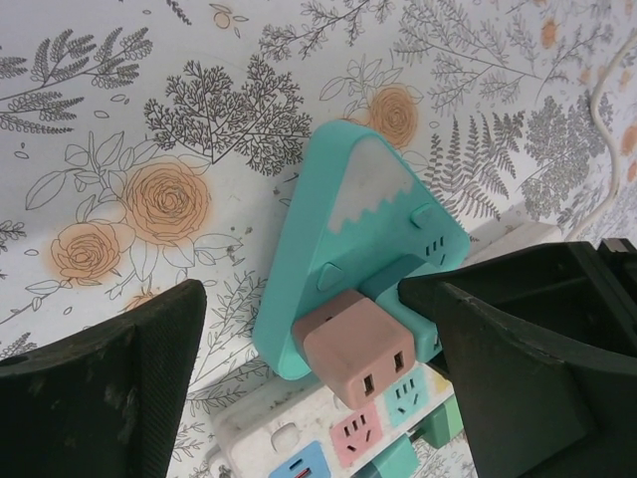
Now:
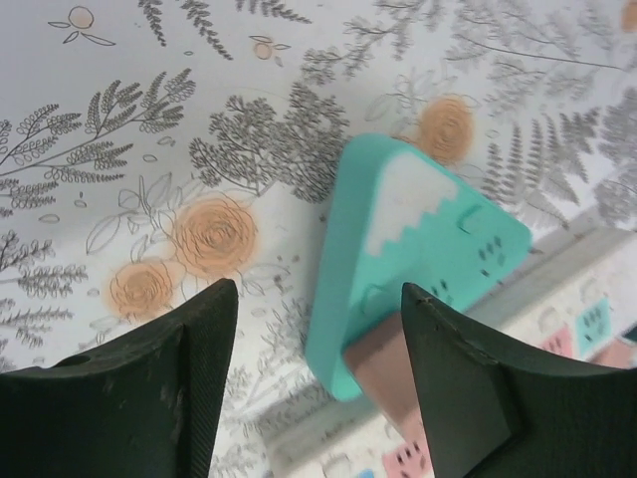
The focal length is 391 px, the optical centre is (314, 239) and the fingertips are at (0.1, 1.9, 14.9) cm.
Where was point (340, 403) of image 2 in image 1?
[288, 380]
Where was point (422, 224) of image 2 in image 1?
[379, 209]
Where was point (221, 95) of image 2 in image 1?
[178, 58]
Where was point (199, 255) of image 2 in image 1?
[150, 220]
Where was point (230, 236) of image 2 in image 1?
[183, 202]
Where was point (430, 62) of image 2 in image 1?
[379, 51]
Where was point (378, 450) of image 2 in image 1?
[326, 420]
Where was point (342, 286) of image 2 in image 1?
[301, 262]
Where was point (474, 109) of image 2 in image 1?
[418, 99]
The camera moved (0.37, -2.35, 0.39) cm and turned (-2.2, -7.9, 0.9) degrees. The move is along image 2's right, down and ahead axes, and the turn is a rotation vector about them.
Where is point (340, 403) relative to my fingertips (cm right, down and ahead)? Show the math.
Same point in image 1: (288, 380)
Lens distortion: small
With the camera's turn undone = (288, 380) rotated by (2.2, 7.9, -0.9) degrees = (344, 363)
Disparity in y = 363 - 403 = -40 px
Pixels from centre = 363 - 239 = 124 px
Depth = (focal length * move down - pixels from centre * move ahead) / disparity = (391 * (-2.35) - 124 * 0.39) / (-40) = (-918.85 - 48.36) / (-40) = -967.21 / (-40) = 24.2 cm
Right of the camera = (x - centre x) * depth / focal length = (340 - 314) * 24.2 / 391 = 1.6 cm
Down from the camera = (y - centre y) * depth / focal length = (403 - 239) * 24.2 / 391 = 10.2 cm
From the fingertips = (right, down, depth) - fingertips = (1.6, 10.2, 24.2) - (0.1, 1.9, 14.9) = (1.5, 8.3, 9.3) cm
Between the fingers? no
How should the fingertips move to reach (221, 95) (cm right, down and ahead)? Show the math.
Same point in image 1: (178, 58)
Lens distortion: small
With the camera's turn undone = (178, 58) rotated by (2.2, 7.9, -0.9) degrees = (231, 48)
Disparity in y = 48 - 95 = -47 px
Pixels from centre = 48 - 239 = -191 px
Depth = (focal length * move down - pixels from centre * move ahead) / disparity = (391 * (-2.35) - (-191) * 0.39) / (-47) = (-918.85 - (-74.49)) / (-47) = -844.36 / (-47) = 18.0 cm
Right of the camera = (x - centre x) * depth / focal length = (221 - 314) * 18.0 / 391 = -4.3 cm
Down from the camera = (y - centre y) * depth / focal length = (95 - 239) * 18.0 / 391 = -6.6 cm
From the fingertips = (right, down, depth) - fingertips = (-4.3, -6.6, 18.0) - (0.1, 1.9, 14.9) = (-4.4, -8.5, 3.1) cm
Between the fingers? no
